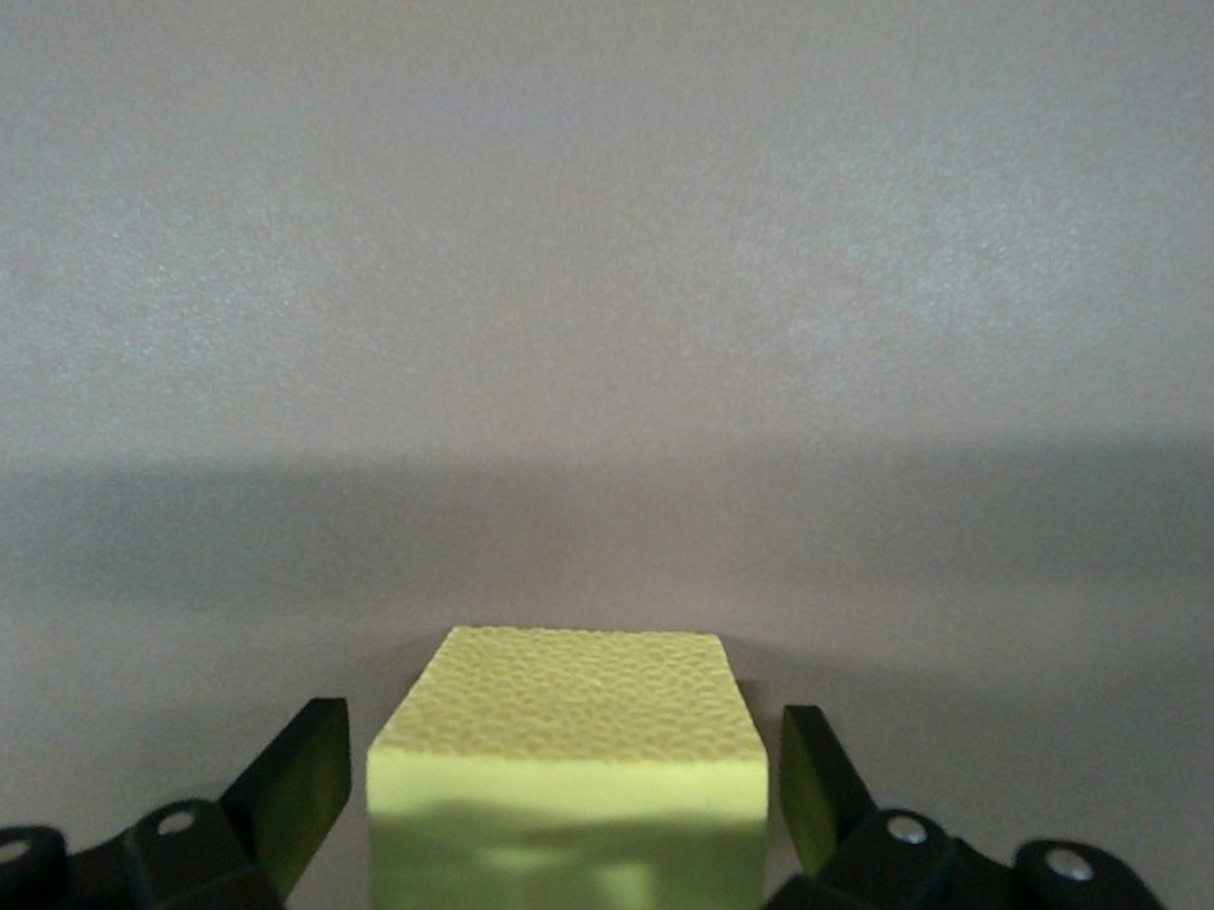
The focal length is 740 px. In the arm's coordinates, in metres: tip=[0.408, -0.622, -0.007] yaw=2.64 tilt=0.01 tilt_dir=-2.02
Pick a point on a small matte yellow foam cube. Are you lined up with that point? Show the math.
Small matte yellow foam cube: at (554, 768)
Where the gripper would land: (566, 740)
Error right in the image ≈ 0.003 m
Error up in the image ≈ 0.022 m (measured in the arm's xy plane; from this camera angle, the point appears below the landing spot)
Image right, in the arm's axes = (cos(yaw), sin(yaw)) = (cos(2.64), sin(2.64)) = (-0.877, 0.481)
Image up, in the arm's axes = (-sin(yaw), cos(yaw)) = (-0.481, -0.877)
Move = error right × image right + error up × image up = 0.003 × (-0.877, 0.481) + 0.022 × (-0.481, -0.877) = (-0.013, -0.018) m
Goal = tip + move = (0.408, -0.622) + (-0.013, -0.018) = (0.395, -0.640) m
Distance to move = √((-0.013)² + (-0.018)²) = 0.022 m
Lined up (within 0.02 m)? 0.022 ≥ 0.02, so no
